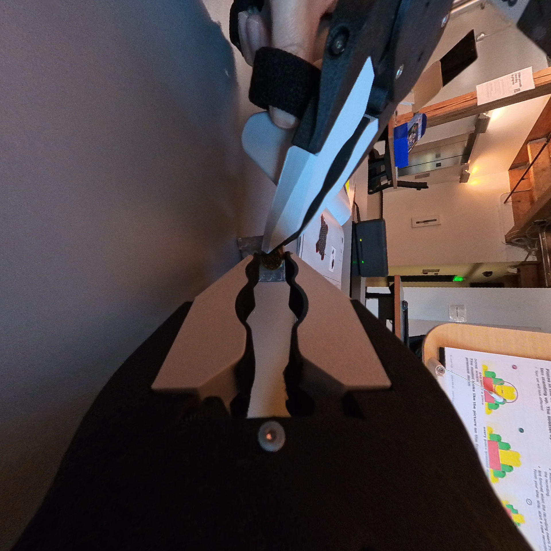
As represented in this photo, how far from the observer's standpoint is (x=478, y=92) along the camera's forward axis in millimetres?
2556

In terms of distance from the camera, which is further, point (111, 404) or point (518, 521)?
point (518, 521)

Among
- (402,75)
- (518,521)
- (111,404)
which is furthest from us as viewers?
(518,521)

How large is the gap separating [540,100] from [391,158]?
504.3cm

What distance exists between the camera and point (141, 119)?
0.105 meters

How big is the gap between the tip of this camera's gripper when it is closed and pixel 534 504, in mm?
503

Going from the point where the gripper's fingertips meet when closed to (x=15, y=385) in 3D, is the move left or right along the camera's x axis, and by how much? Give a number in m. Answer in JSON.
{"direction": "left", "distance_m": 0.077}

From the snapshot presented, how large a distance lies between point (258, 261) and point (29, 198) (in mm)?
90

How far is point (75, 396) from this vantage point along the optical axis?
0.082 m

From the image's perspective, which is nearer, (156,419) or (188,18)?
(156,419)

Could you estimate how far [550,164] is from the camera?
173.11 inches

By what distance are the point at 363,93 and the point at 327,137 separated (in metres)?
0.028

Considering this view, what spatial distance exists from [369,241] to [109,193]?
499 millimetres

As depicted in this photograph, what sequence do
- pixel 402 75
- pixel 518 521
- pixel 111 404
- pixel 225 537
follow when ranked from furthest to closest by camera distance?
pixel 518 521 > pixel 402 75 > pixel 111 404 > pixel 225 537

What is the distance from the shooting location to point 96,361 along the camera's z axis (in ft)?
0.288

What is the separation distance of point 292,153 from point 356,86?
3.7 cm

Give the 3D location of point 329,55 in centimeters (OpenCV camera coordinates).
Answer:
(2.1, -8.4, 8.9)

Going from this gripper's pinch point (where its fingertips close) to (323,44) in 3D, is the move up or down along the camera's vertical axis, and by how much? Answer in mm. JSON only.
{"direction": "up", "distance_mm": 106}

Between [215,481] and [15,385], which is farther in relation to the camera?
[15,385]

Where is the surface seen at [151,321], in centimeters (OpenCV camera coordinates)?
(-5.7, 2.1, 10.7)

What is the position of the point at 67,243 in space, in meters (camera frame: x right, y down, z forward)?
(-0.073, -0.011, 0.081)

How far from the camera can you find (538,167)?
15.742 ft

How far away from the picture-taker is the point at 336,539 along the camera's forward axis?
0.038 metres

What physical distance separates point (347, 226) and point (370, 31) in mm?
383

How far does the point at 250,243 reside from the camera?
6.23 inches

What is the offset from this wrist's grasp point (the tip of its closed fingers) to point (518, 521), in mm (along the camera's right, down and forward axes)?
(328, 343, 157)

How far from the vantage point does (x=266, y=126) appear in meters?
0.128
